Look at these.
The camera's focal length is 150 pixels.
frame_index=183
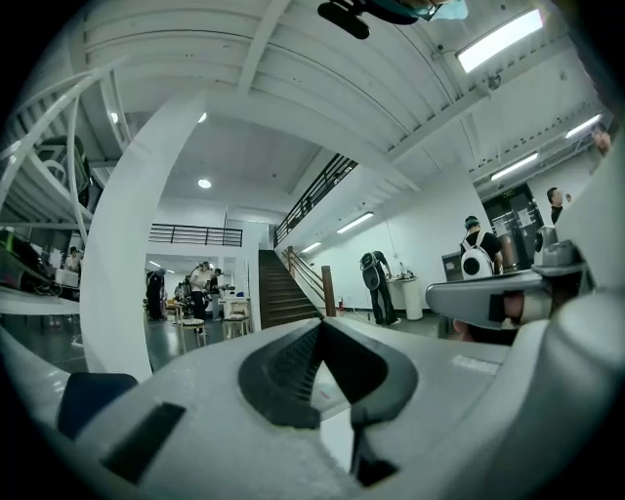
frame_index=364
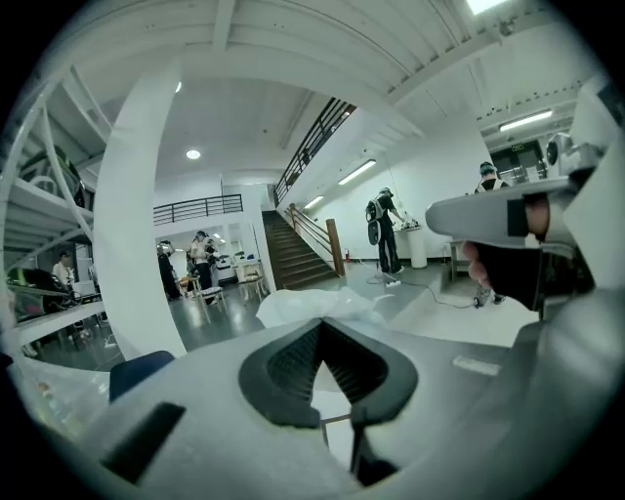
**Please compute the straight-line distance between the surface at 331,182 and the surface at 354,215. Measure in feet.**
Roughly 3.9 feet

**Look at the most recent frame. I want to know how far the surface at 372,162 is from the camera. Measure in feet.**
Roughly 8.7 feet

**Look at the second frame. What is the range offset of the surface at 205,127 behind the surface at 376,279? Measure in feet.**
Roughly 3.4 feet

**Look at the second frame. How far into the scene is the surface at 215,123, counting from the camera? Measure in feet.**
Roughly 11.4 feet

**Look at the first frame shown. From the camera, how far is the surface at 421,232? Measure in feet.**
Roughly 8.3 feet

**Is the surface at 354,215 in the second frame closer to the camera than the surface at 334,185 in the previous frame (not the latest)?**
No

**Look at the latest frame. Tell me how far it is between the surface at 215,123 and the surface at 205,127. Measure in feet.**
Roughly 1.2 feet

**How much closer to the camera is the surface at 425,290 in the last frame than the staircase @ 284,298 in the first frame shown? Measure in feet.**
6.1 feet

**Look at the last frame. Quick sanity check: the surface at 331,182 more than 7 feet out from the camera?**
Yes

